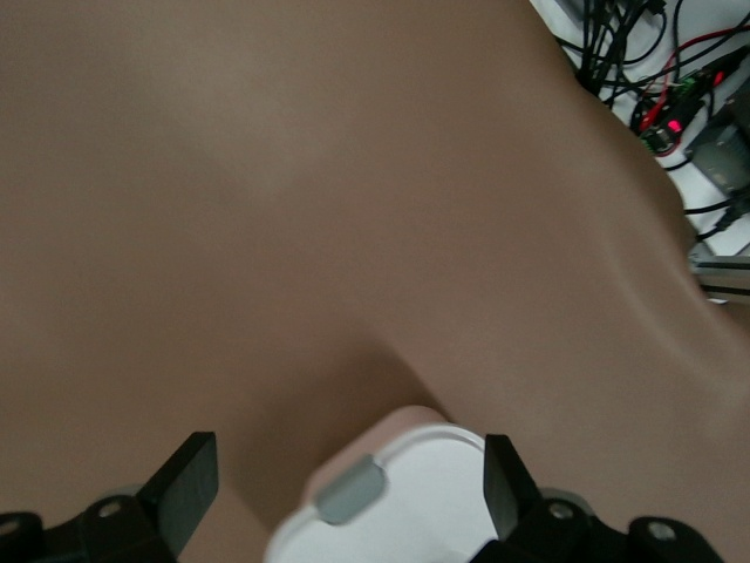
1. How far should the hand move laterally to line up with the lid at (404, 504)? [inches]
right by 1.3 inches
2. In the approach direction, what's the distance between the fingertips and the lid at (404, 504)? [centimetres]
21.7 centimetres
